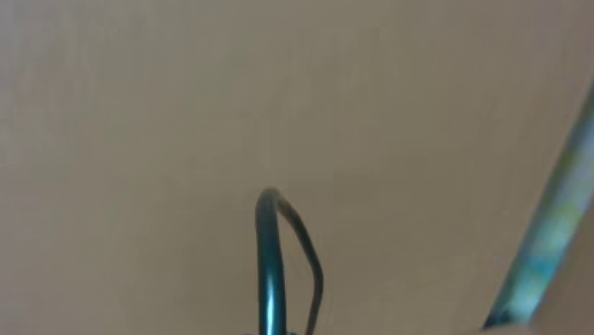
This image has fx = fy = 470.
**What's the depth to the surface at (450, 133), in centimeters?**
44.8 centimeters.

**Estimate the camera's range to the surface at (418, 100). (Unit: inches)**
16.4 inches.

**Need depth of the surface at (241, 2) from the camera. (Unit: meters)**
0.330 meters.

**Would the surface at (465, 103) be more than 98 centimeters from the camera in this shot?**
No.

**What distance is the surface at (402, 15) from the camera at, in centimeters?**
36.6 centimeters.

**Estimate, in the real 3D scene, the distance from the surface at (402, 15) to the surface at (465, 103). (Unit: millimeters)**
114 millimeters.

